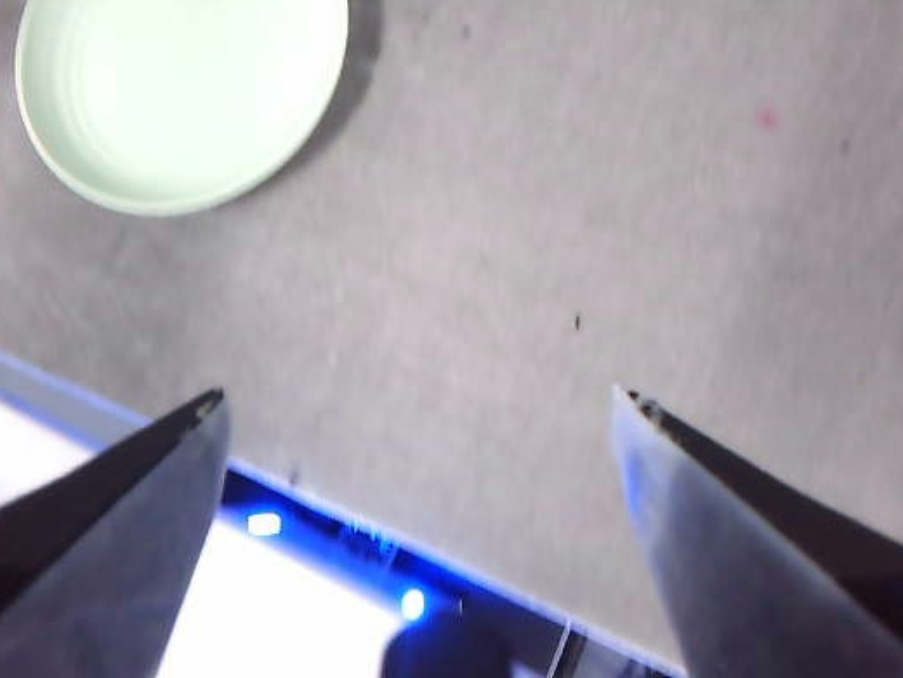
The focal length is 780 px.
In the wrist camera, up or down from the end effector centerline, how far is the green plate at <181, 37>? Measure in meters. A rough figure will do. Number only. Positive means down. Answer: -0.03
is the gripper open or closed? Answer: the gripper is open.
Lateral offset direction of the green plate at <181, 37> relative to the TCP: left or right? Answer: left
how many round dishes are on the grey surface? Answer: just one
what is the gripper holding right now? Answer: nothing at all
